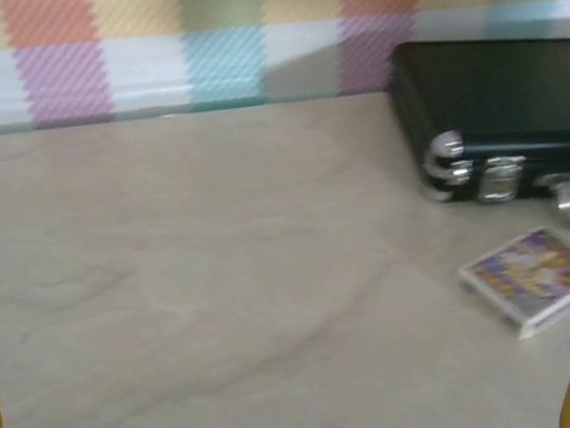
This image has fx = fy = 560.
1. Find the real distance, not the image one, between point (184, 269) and point (445, 114). Reply in plain English.
The segment joining point (184, 269) and point (445, 114) has a length of 246 millimetres.
2. Which one is more distant from the lens: point (520, 57) or point (61, 366)? Reply in plain English.
Of point (520, 57) and point (61, 366), the more distant from the viewpoint is point (520, 57).
3. What's the depth of point (57, 49) in this frame? Reply in plain English.
Point (57, 49) appears at a camera distance of 572 millimetres.
4. Is point (144, 64) less than 200 millimetres from the camera?
Nope.
5. what depth is point (484, 161) at
Reply in plain English.
In camera coordinates, point (484, 161) has a depth of 442 millimetres.
6. Give me the depth of point (445, 114). Reply in plain English.
As far as I can tell, point (445, 114) is 461 millimetres from the camera.
